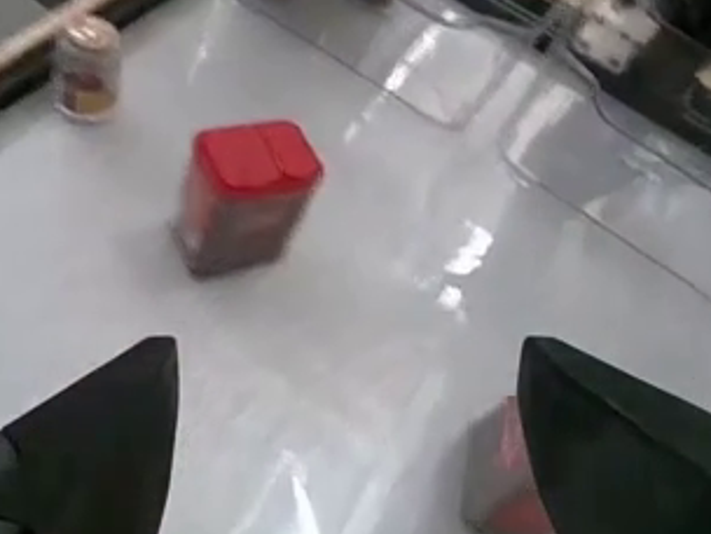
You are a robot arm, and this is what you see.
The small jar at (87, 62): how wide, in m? approx. 0.042 m
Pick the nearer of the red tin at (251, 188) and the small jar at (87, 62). the red tin
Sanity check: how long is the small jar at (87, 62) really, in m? approx. 0.065 m
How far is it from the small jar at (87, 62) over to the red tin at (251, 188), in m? approx. 0.147 m
